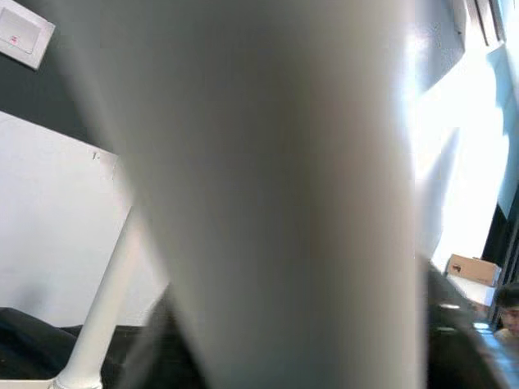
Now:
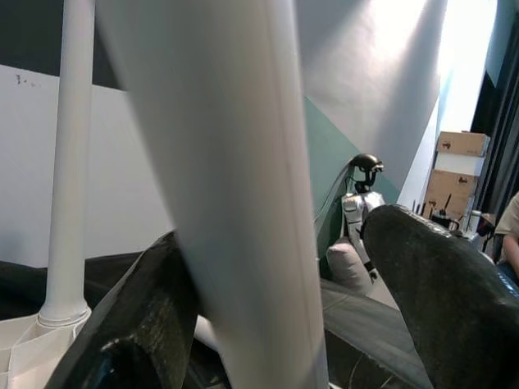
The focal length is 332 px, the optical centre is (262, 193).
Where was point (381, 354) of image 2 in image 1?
out of view
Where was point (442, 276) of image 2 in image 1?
on the gripper
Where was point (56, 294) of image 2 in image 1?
[79, 361]
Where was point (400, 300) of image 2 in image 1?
on the gripper
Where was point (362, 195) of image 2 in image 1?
hidden
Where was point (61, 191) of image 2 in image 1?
[113, 265]
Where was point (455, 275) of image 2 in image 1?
on the gripper
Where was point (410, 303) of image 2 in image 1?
on the gripper
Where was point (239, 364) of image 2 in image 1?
out of view
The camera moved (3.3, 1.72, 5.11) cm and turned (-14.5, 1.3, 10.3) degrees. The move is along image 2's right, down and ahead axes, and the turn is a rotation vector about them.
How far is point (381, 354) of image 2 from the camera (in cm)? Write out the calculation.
Same point in image 1: out of view, so can't triangulate
Depth by eye: about 42.7 cm
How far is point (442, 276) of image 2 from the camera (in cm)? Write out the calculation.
Same point in image 1: it moves with the camera, so can't triangulate
Depth by eye: about 6.7 cm
